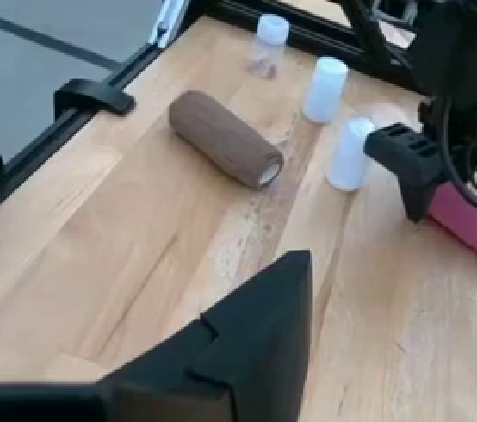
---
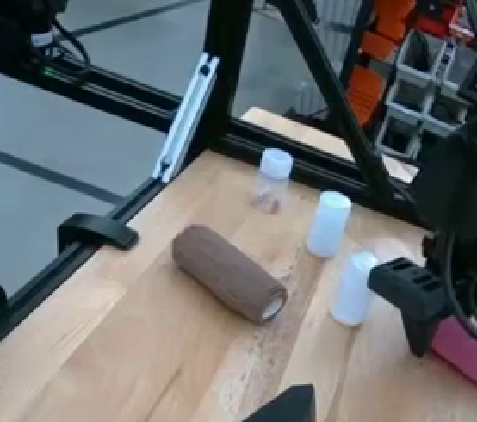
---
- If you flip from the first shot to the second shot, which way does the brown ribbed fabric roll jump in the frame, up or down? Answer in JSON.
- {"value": "down"}
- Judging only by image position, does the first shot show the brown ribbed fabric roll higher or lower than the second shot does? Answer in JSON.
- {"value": "higher"}
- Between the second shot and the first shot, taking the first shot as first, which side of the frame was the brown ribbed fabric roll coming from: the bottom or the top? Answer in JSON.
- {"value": "the top"}
